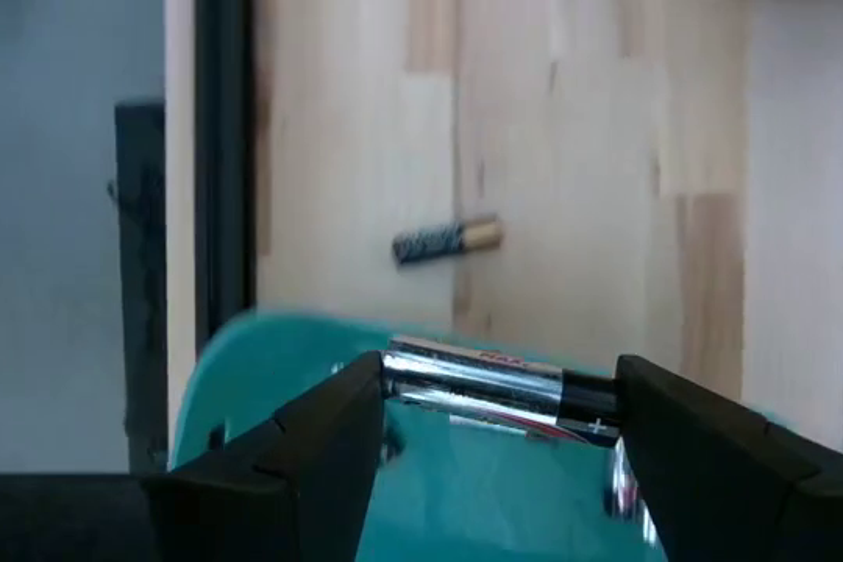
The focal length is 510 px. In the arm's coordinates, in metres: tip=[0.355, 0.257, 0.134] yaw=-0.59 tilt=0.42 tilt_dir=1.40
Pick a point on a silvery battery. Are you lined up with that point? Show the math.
Silvery battery: pixel (481, 375)
Going straight down, the gripper lands at: (501, 374)
Offset right in the image ≈ -0.003 m
Offset up in the image ≈ 0.001 m
Image right, in the arm's axes = (cos(yaw), sin(yaw)) = (cos(-0.59), sin(-0.59)) = (0.831, -0.556)
Image up, in the arm's axes = (-sin(yaw), cos(yaw)) = (0.556, 0.831)
Move = offset right · image right + offset up · image up = -0.003 · (0.831, -0.556) + 0.001 · (0.556, 0.831) = (-0.002, 0.002) m
Goal = tip + move = (0.355, 0.257) + (-0.002, 0.002) = (0.353, 0.259) m
Length of the move = √((-0.002)² + 0.002²) = 0.003 m
Lined up (within 0.02 m)? 0.003 < 0.02, so yes
